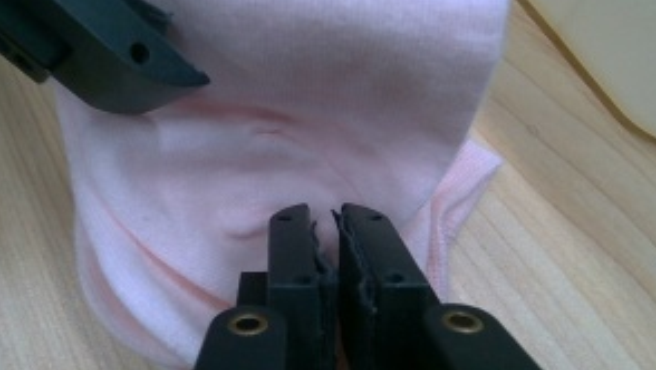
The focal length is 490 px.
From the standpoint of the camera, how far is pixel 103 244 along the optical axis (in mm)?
96

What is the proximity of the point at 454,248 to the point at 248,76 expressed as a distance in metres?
0.076

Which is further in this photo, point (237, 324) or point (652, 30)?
point (652, 30)

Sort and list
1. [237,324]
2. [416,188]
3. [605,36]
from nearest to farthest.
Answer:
[237,324]
[416,188]
[605,36]

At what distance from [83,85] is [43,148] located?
0.056 m

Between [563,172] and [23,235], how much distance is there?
14.6 cm

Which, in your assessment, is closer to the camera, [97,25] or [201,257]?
[97,25]

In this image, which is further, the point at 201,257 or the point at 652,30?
the point at 652,30

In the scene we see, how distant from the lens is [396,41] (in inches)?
2.88

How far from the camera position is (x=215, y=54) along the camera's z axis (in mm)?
76

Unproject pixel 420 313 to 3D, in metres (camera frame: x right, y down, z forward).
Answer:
(0.012, 0.017, 0.064)

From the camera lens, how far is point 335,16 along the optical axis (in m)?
0.071

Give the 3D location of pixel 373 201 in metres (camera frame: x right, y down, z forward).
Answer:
(0.009, 0.003, 0.098)

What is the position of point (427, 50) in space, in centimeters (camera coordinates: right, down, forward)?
(1.4, -2.0, 7.4)

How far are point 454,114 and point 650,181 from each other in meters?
0.101

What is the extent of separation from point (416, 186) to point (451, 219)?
4.3 cm

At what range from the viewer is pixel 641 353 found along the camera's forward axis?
4.94 inches

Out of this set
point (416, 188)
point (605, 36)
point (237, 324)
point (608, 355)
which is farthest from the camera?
point (605, 36)

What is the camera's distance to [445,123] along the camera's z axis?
3.29 inches

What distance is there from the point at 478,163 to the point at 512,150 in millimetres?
12

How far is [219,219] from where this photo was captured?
0.098 meters

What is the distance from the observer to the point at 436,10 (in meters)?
0.072

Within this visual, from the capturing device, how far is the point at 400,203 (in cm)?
9.7
